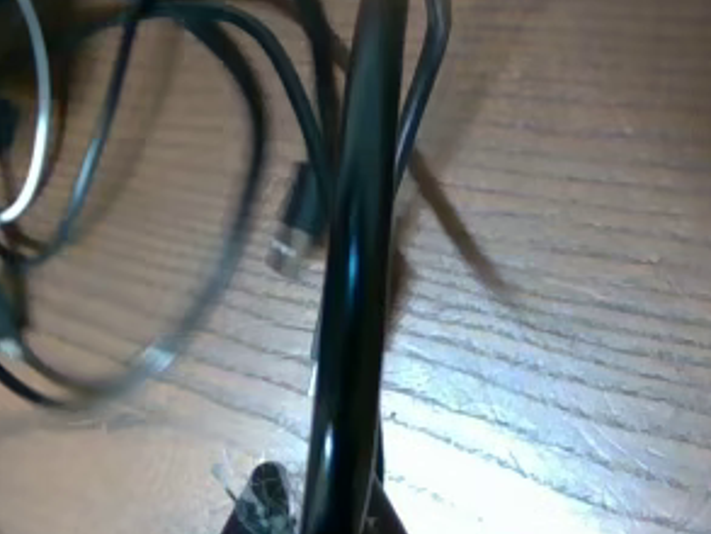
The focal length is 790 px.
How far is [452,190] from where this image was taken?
0.618ft

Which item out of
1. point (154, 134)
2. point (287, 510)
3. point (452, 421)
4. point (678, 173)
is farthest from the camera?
point (154, 134)

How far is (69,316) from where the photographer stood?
23.7 cm

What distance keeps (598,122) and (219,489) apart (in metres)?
0.14

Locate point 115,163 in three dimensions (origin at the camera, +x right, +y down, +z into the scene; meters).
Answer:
(-0.070, -0.030, 0.223)

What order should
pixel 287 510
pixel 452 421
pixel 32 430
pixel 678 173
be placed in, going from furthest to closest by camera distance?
pixel 32 430 → pixel 452 421 → pixel 678 173 → pixel 287 510

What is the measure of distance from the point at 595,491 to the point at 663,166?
7.5cm

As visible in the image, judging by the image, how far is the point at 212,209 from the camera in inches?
8.39

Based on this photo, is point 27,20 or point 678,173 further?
point 27,20

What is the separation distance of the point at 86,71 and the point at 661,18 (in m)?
0.15

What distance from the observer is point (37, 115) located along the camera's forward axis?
0.23 meters

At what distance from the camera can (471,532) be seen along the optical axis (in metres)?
0.20

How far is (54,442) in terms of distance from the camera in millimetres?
245

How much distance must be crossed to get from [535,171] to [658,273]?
0.113 ft

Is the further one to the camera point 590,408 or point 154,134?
point 154,134

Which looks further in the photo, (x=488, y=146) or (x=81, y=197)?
(x=81, y=197)

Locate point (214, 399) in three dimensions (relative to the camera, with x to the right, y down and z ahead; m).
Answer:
(-0.040, 0.037, 0.221)

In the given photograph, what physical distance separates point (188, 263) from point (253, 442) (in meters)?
0.05

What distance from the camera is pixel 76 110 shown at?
22.6cm

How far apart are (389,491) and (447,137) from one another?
0.297ft

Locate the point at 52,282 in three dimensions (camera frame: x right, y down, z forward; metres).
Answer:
(-0.094, 0.005, 0.238)

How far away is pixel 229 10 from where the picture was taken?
0.661 ft

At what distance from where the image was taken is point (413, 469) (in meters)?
0.20
